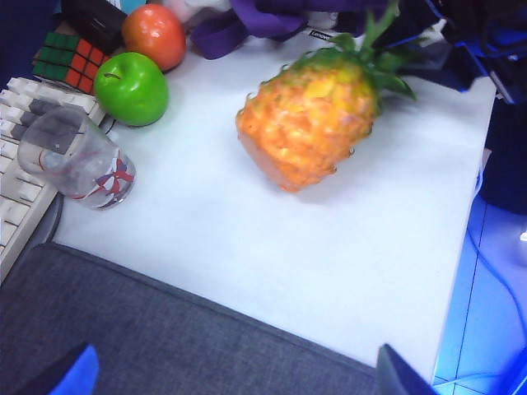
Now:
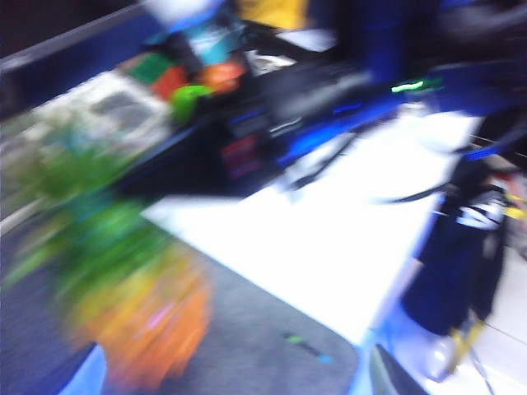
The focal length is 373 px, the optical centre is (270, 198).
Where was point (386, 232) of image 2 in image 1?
[437, 180]
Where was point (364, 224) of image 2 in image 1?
[401, 177]
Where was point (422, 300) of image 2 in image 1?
[502, 185]
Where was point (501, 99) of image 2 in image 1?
moved
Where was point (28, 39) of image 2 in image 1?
out of view
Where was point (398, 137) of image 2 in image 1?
hidden
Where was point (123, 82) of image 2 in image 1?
[35, 84]
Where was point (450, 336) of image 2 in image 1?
out of view
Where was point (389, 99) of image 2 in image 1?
moved
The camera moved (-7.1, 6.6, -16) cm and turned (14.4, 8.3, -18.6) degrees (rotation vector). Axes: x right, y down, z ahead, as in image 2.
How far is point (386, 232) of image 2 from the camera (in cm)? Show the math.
Same point in image 1: (437, 180)
Lens distortion: small
Corrected for the turn = (437, 180) rotated by (-14.4, -8.3, 18.6) degrees = (363, 317)
Parallax in y = 317 - 232 = 85 px
Pixels from centre = 317 - 198 = 119 px
Depth = (focal length * move down - pixels from centre * move ahead) / parallax = (373 * 6.6 - 119 * (-16)) / 85 = (2461.8 - (-1904)) / 85 = 4365.8 / 85 = 51.4 cm
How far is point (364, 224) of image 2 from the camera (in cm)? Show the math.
Same point in image 1: (401, 177)
Lens distortion: small
Corrected for the turn = (401, 177) rotated by (-14.4, -8.3, 18.6) degrees = (331, 304)
Parallax in y = 304 - 224 = 80 px
Pixels from centre = 304 - 198 = 106 px
Depth = (focal length * move down - pixels from centre * move ahead) / parallax = (373 * 6.6 - 106 * (-16)) / 80 = (2461.8 - (-1696)) / 80 = 4157.8 / 80 = 52.0 cm
